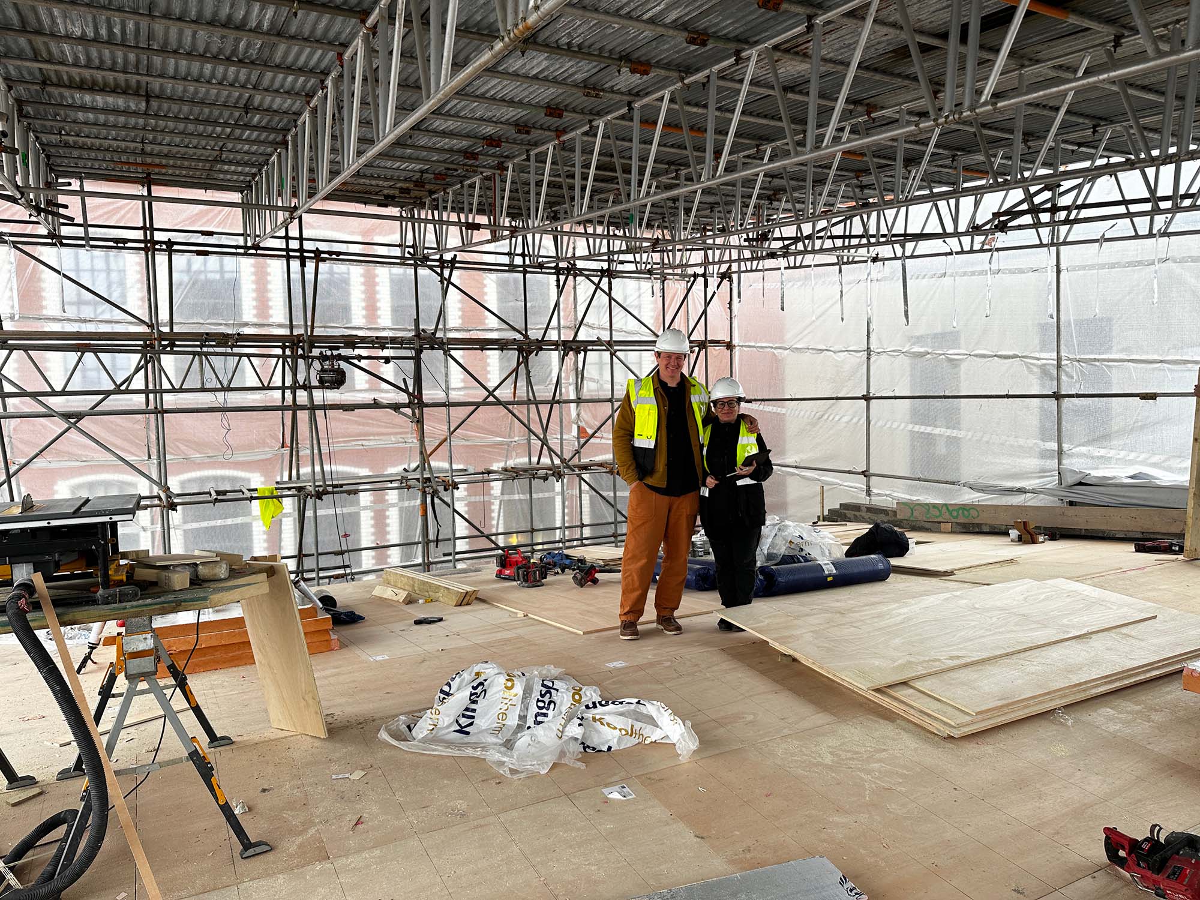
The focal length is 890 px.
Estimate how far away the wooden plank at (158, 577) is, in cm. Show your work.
Endpoints: (133, 577), (190, 578)
Actual span ~ 24.2 cm
Apparent span = sqrt((190 - 133)**2 + (578 - 577)**2) = 57 px
Depth = focal length * actual span / apparent span = 890 * 24.2 / 57 = 377.9 cm
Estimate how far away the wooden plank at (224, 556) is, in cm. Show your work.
Endpoints: (194, 551), (244, 557)
Actual span ~ 26.2 cm
Apparent span = sqrt((244 - 194)**2 + (557 - 551)**2) = 50 px
Depth = focal length * actual span / apparent span = 890 * 26.2 / 50 = 466.4 cm
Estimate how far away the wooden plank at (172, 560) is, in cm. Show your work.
Endpoints: (132, 560), (217, 556)
Actual span ~ 40.2 cm
Apparent span = sqrt((217 - 132)**2 + (560 - 556)**2) = 85 px
Depth = focal length * actual span / apparent span = 890 * 40.2 / 85 = 420.9 cm
